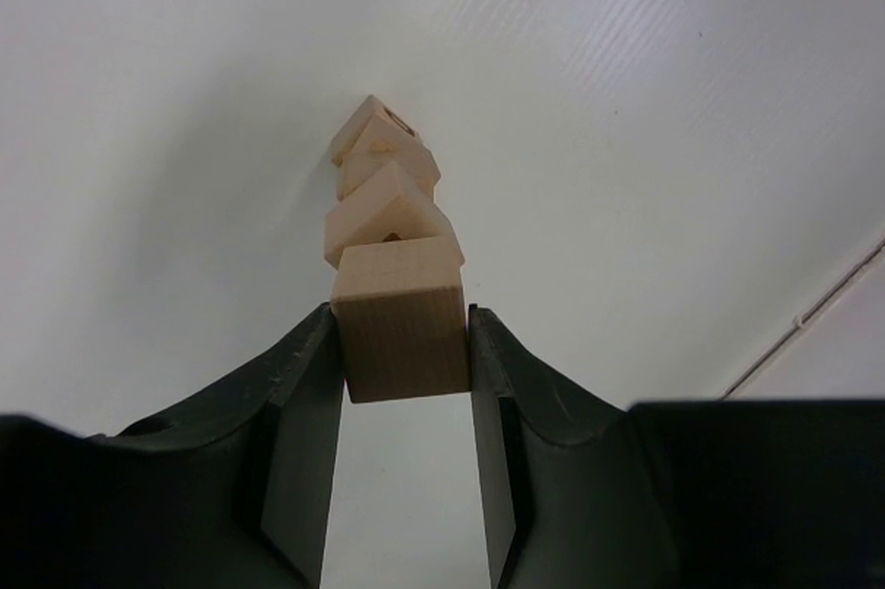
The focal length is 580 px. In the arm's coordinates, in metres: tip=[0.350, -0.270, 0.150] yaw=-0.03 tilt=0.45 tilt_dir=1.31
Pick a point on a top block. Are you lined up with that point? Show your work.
Top block: at (400, 334)
Where the gripper would land: (406, 316)
Error right in the picture ≈ -0.002 m
Error up in the picture ≈ 0.003 m
Picture right, in the arm's axes = (cos(yaw), sin(yaw)) = (cos(-0.03), sin(-0.03)) = (1.000, -0.030)
Picture up, in the arm's axes = (-sin(yaw), cos(yaw)) = (0.030, 1.000)
Move = error right × picture right + error up × picture up = -0.002 × (1.000, -0.030) + 0.003 × (0.030, 1.000) = (-0.002, 0.003) m
Target = tip + move = (0.350, -0.270) + (-0.002, 0.003) = (0.348, -0.267) m
Length of the move = √((-0.002)² + 0.003²) = 0.004 m
Lined up (within 0.02 m)? 0.004 < 0.02, so yes
